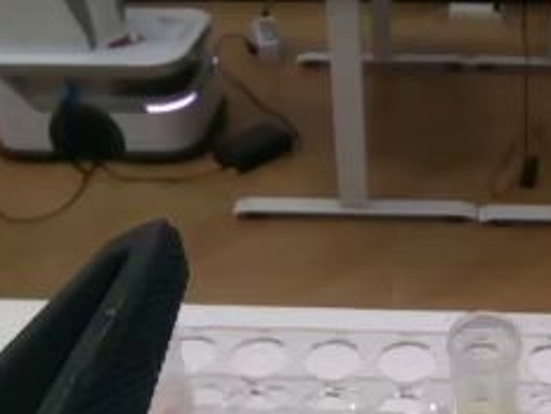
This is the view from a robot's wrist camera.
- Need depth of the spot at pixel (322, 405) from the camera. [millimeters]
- 369 millimeters
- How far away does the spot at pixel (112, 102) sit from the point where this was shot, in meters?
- 2.172 meters
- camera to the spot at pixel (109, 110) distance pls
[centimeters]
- 216.7 centimeters
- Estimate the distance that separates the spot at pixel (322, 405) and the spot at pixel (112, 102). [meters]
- 1.890 meters
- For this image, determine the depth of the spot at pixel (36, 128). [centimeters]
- 225.4 centimeters
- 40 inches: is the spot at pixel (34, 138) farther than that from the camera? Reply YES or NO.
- YES
